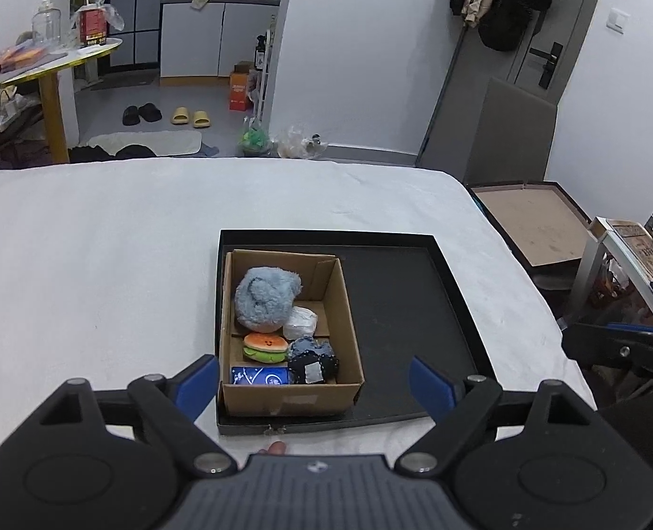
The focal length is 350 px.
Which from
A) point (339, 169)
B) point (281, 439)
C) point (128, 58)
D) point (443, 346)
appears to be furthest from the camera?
point (128, 58)

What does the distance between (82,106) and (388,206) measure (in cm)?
234.2

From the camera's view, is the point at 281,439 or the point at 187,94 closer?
the point at 281,439

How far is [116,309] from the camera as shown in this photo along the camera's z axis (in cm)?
45.1

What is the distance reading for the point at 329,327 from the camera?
485 mm

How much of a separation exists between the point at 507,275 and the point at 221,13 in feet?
8.126

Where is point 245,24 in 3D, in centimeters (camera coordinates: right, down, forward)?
(-56.4, -172.9, 206.7)

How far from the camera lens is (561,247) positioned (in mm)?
813

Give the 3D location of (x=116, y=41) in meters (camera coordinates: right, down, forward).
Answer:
(-0.670, -0.730, 0.823)

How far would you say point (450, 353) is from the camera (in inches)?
20.56

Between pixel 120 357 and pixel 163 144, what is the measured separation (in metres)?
1.479

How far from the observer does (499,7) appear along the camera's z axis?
3.316ft

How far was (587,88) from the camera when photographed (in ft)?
2.700

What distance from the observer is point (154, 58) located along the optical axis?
2386 millimetres

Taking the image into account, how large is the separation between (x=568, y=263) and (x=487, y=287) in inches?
12.34

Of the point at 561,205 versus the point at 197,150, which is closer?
the point at 561,205

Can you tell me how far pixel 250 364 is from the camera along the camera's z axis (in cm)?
42.3

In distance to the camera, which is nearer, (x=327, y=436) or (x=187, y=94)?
(x=327, y=436)

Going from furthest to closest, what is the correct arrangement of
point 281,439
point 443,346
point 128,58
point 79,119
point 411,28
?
point 128,58 → point 79,119 → point 411,28 → point 443,346 → point 281,439

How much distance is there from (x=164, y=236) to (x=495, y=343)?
1.973 feet

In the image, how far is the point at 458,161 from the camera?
1.606m

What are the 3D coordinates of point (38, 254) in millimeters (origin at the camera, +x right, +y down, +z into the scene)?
(-514, -23, 478)

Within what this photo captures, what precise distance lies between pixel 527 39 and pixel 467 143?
1.990 ft
